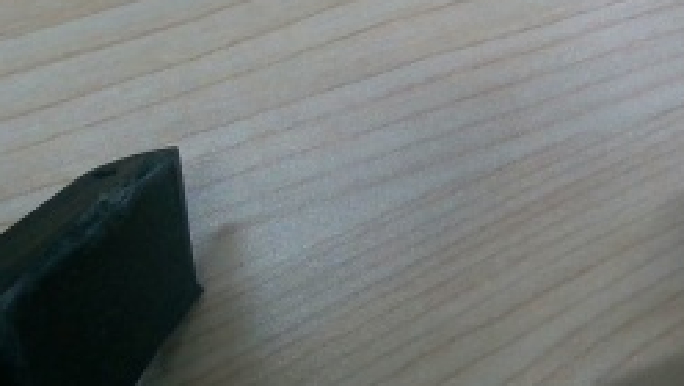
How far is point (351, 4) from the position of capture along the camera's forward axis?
123mm

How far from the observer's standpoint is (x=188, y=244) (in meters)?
0.091

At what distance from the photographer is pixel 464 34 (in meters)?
0.118

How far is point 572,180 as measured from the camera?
0.342 ft

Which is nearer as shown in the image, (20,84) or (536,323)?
(536,323)

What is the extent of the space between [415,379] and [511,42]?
0.067 m

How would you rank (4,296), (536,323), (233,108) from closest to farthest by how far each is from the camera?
(4,296) → (536,323) → (233,108)

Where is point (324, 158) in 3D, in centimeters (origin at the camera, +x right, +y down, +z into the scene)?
(-0.3, -0.6, 11.2)

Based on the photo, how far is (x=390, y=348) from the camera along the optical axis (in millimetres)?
98

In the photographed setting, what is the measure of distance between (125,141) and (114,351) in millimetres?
52

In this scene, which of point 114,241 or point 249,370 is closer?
point 114,241

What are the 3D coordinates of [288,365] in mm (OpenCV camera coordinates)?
(-8, 28, 100)

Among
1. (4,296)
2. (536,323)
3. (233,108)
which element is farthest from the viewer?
(233,108)

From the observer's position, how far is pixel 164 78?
0.400 feet

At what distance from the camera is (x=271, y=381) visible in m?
0.099

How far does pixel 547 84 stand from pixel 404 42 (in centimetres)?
3.0

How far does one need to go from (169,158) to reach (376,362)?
0.045 meters

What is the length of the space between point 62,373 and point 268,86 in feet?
0.217

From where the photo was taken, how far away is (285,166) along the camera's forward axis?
112 millimetres

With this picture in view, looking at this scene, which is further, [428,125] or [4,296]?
[428,125]

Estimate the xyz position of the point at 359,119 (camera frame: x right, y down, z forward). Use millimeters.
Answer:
(4, -14, 114)

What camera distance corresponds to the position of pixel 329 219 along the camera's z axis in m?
0.108
